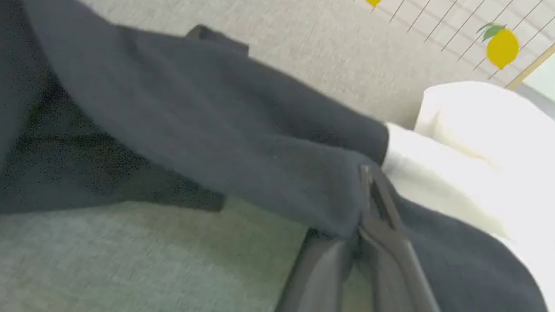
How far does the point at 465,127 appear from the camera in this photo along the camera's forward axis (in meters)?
0.172

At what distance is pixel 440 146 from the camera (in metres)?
0.159

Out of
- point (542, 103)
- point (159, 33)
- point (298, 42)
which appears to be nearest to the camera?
point (159, 33)

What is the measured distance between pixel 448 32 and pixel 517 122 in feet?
2.325

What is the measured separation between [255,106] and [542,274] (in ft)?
0.495

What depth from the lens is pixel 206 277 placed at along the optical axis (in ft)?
0.465

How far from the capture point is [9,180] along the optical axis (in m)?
0.139

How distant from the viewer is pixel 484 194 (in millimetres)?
151

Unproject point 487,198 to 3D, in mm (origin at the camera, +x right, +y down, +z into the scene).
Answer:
(99, 20, 150)

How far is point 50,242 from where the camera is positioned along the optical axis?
0.446 ft

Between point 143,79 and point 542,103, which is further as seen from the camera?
point 542,103

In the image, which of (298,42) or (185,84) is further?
(298,42)

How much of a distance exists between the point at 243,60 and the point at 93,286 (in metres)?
0.102

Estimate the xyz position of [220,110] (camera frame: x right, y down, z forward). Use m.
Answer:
(-0.023, -0.019, 0.152)

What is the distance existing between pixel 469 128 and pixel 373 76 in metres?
0.091

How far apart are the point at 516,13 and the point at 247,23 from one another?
73.8cm

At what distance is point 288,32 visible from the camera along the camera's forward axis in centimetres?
24.1

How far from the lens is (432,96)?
0.186m

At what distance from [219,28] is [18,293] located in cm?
16.2

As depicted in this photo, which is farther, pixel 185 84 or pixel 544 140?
pixel 544 140

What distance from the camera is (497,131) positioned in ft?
0.560

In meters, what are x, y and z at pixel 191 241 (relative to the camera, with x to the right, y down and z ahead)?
(-0.034, 0.034, 0.148)

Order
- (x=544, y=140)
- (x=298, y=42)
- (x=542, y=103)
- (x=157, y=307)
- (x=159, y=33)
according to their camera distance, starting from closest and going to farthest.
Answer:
(x=157, y=307)
(x=159, y=33)
(x=544, y=140)
(x=298, y=42)
(x=542, y=103)
